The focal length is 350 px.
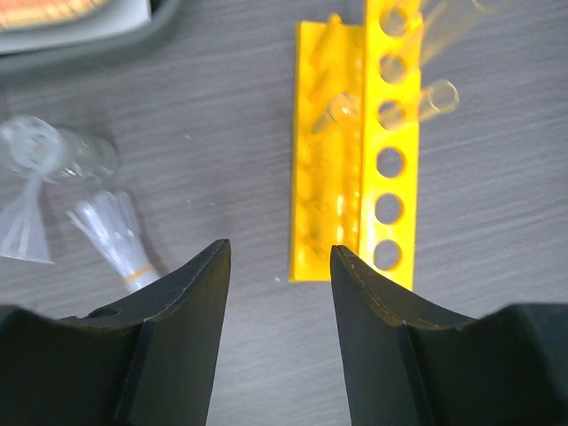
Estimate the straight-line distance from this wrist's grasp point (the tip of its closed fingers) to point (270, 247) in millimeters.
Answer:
174

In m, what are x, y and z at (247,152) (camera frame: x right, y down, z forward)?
(-0.035, -0.055, 0.318)

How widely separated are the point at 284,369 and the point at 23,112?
1.077ft

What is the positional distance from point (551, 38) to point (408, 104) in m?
0.234

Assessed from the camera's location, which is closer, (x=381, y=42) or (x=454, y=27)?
(x=381, y=42)

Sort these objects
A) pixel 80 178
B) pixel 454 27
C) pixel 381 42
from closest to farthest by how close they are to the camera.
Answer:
pixel 381 42, pixel 80 178, pixel 454 27

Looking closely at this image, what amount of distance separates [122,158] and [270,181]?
134mm

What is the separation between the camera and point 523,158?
1.123 feet

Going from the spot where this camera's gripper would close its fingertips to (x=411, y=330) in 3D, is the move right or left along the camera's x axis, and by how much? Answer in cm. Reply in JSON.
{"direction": "right", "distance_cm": 2.4}

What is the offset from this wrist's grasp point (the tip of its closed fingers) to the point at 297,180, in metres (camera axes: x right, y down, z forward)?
(0.014, -0.046, 0.159)

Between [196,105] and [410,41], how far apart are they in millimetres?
184

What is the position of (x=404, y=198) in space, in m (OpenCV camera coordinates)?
(0.082, -0.010, 0.238)

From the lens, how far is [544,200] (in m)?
0.346

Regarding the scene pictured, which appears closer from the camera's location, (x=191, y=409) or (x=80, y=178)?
(x=191, y=409)

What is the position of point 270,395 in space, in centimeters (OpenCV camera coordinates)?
(-1.4, 17.2, 32.6)

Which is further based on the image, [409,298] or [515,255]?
[515,255]

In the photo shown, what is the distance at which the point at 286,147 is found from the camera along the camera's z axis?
1.054 feet

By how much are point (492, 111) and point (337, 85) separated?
0.552 feet

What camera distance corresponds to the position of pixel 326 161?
28.8 cm

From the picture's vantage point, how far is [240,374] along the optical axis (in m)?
0.322

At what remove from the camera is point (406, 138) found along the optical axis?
238mm

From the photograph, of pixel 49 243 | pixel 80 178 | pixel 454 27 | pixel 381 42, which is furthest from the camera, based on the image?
pixel 454 27

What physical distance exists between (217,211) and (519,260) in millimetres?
302

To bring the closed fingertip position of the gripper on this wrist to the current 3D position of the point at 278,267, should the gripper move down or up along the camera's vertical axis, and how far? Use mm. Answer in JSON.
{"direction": "down", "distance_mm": 33}

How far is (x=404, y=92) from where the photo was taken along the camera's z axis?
236mm

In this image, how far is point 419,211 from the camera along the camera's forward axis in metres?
0.335

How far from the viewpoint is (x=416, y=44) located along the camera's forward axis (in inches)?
9.18
